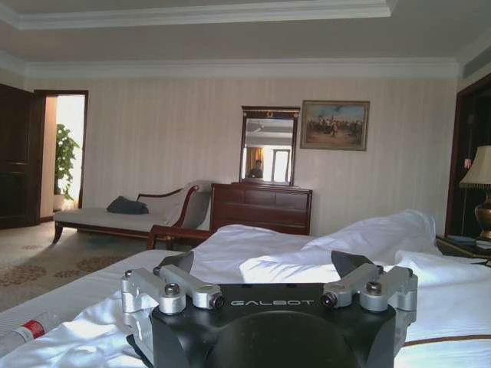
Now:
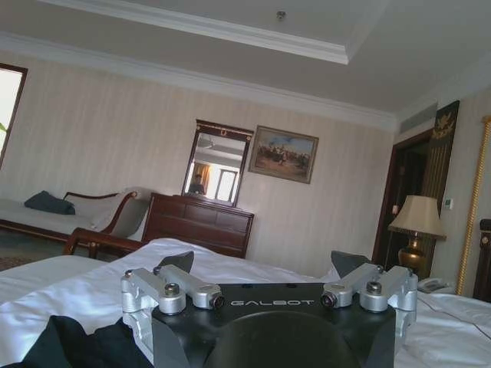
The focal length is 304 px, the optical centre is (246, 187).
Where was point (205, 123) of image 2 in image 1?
[250, 108]
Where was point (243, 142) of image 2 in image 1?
[291, 120]
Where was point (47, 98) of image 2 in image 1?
[108, 113]
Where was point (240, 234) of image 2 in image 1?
[301, 212]
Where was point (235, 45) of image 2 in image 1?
[267, 25]
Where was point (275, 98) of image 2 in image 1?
[316, 69]
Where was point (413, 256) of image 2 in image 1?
[490, 211]
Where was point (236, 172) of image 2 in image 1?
[289, 151]
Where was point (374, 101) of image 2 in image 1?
[427, 49]
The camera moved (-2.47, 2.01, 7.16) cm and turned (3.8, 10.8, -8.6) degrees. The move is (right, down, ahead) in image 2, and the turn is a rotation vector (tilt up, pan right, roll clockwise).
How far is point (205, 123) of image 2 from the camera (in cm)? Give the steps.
Same point in image 1: (250, 108)
Lens distortion: small
With the camera's turn undone = (250, 108) rotated by (-3.8, -10.8, 8.6) degrees = (203, 126)
Shift in y = 126 − 123 = 3 px, too small to triangulate
Depth ≈ 373.7 cm
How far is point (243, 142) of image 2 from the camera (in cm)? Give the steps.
Same point in image 1: (291, 120)
Lens distortion: small
With the camera's turn undone = (291, 120) rotated by (-3.8, -10.8, 8.6) degrees = (241, 145)
Shift in y = 145 − 142 = 3 px, too small to triangulate
Depth ≈ 378.3 cm
